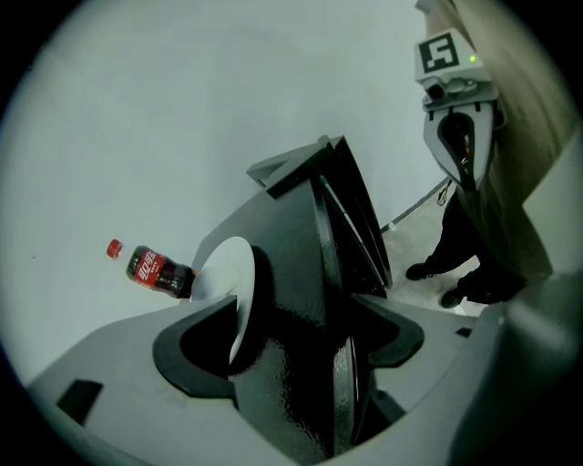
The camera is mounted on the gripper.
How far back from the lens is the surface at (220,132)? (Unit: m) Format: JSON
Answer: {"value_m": 0.373}
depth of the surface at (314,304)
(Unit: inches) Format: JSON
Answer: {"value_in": 3.5}
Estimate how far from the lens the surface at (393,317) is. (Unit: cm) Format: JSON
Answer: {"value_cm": 5.5}
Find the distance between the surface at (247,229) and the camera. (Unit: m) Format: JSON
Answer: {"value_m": 0.167}
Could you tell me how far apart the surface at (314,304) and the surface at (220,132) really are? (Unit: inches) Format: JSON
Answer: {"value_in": 21.5}
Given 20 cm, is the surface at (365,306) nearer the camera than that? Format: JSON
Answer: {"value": true}
